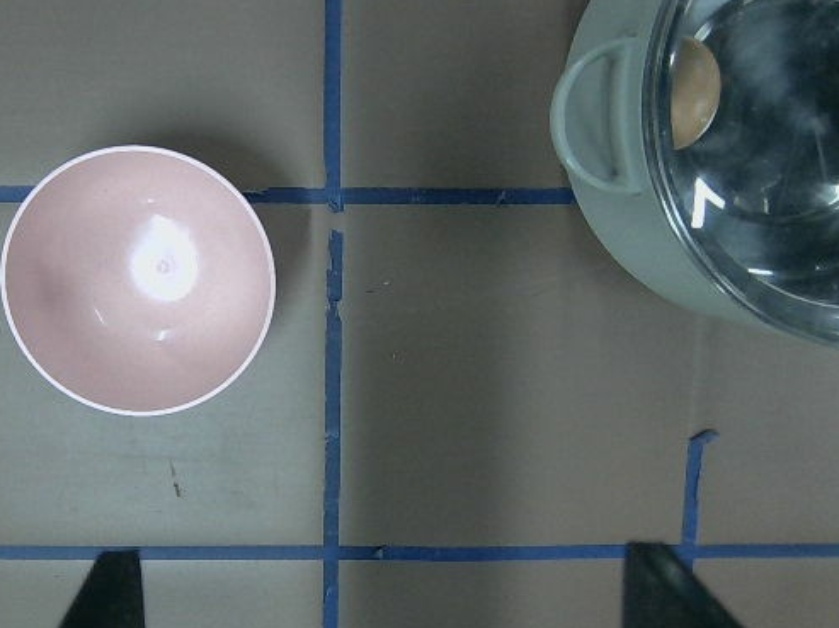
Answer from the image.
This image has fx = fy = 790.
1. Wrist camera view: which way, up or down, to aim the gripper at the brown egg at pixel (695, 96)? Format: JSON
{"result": "up"}
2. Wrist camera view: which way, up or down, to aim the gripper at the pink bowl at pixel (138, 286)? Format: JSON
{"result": "up"}
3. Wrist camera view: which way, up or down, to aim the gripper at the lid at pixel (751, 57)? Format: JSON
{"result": "up"}
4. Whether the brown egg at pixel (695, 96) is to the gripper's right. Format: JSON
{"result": true}
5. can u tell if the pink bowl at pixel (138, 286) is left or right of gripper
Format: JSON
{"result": "left"}
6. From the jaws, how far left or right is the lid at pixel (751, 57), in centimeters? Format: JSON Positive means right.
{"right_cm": 23.4}
